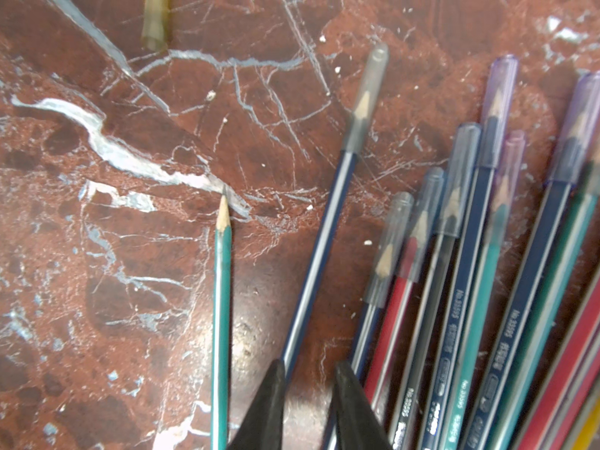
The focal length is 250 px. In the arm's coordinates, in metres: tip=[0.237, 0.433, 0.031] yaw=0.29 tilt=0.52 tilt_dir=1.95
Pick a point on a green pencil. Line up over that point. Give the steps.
Green pencil: at (557, 269)
Going straight down, the gripper lands at: (311, 348)
Gap right in the picture ~ 0.104 m
Gap up in the picture ~ 0.036 m
Picture right, in the arm's axes = (cos(yaw), sin(yaw)) = (cos(0.29), sin(0.29)) = (0.958, 0.286)
Picture up, in the arm's axes = (-sin(yaw), cos(yaw)) = (-0.286, 0.958)
Move = gap right * picture right + gap up * picture up = 0.104 * (0.958, 0.286) + 0.036 * (-0.286, 0.958) = (0.089, 0.064) m
Goal = tip + move = (0.237, 0.433) + (0.089, 0.064) = (0.326, 0.497) m
Distance to move = sqrt(0.089**2 + 0.064**2) = 0.110 m
Lined up already (within 0.02 m)? 0.110 >= 0.02, so no
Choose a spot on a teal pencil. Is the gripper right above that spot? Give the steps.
Teal pencil: at (222, 264)
Going straight down, the gripper lands at: (311, 348)
Gap right in the picture ~ -0.041 m
Gap up in the picture ~ 0.035 m
Picture right, in the arm's axes = (cos(yaw), sin(yaw)) = (cos(0.29), sin(0.29)) = (0.958, 0.286)
Picture up, in the arm's axes = (-sin(yaw), cos(yaw)) = (-0.286, 0.958)
Move = gap right * picture right + gap up * picture up = -0.041 * (0.958, 0.286) + 0.035 * (-0.286, 0.958) = (-0.049, 0.022) m
Goal = tip + move = (0.237, 0.433) + (-0.049, 0.022) = (0.188, 0.455) m
Distance to move = sqrt((-0.049)**2 + 0.022**2) = 0.054 m
Lined up (within 0.02 m)? 0.054 >= 0.02, so no
